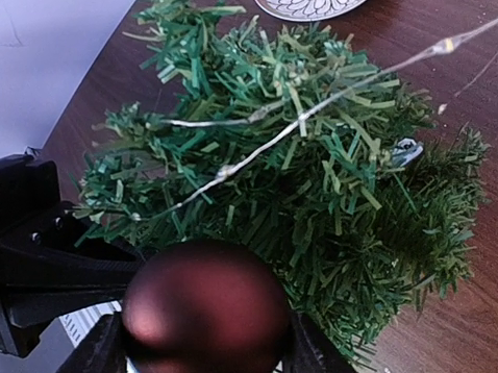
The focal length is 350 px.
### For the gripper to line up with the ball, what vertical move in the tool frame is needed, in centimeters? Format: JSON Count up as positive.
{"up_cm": 1.8}

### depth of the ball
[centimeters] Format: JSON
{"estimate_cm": 8.0}

